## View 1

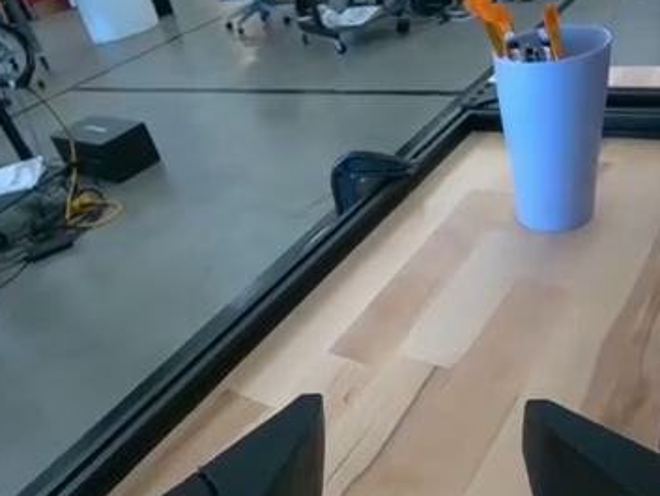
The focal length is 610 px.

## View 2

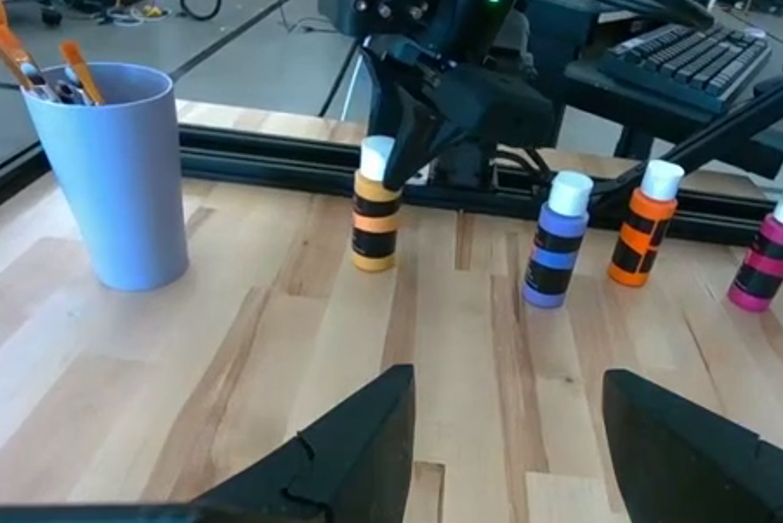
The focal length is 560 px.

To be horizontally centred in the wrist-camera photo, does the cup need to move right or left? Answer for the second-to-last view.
left
